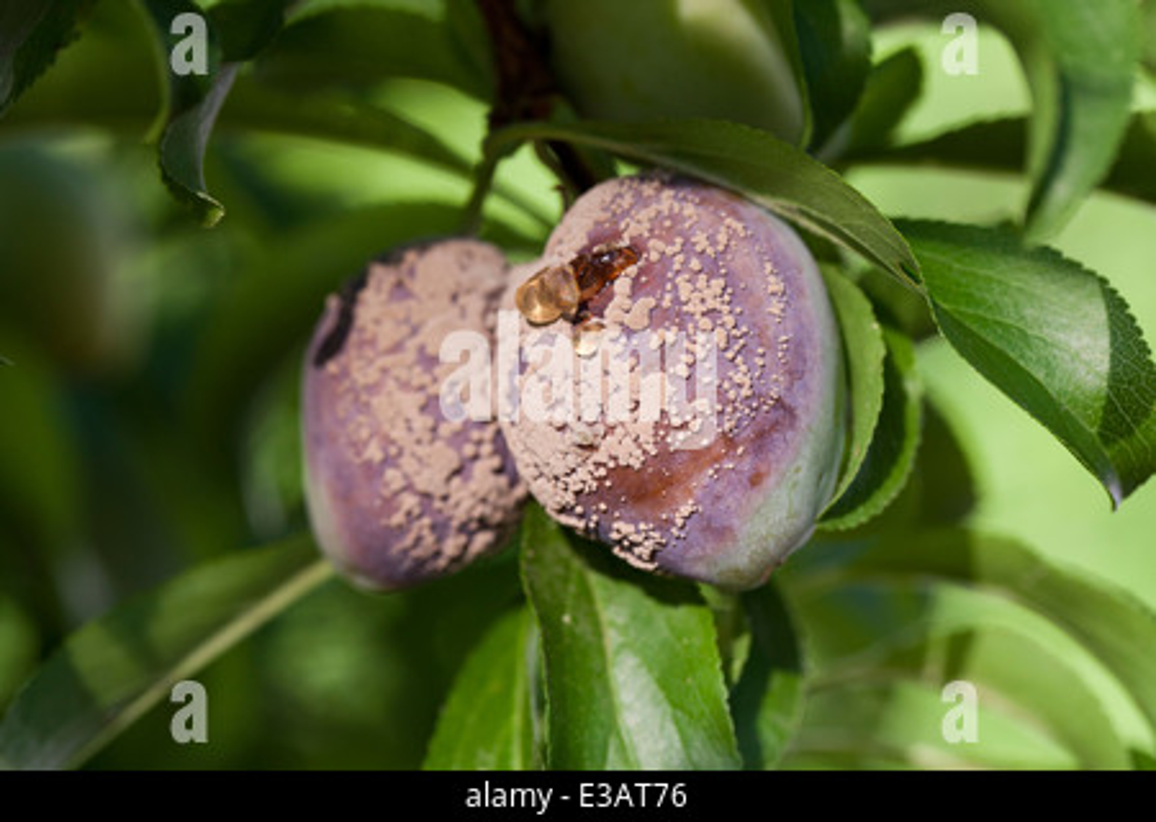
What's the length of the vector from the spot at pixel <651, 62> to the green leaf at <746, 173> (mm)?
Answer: About 25 millimeters.
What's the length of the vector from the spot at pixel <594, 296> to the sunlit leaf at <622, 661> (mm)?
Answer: About 47 millimeters.
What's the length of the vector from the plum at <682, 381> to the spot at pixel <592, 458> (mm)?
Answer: About 14 millimeters.
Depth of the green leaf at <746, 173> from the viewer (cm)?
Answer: About 24.2 centimeters.
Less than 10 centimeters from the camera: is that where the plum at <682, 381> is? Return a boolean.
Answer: False
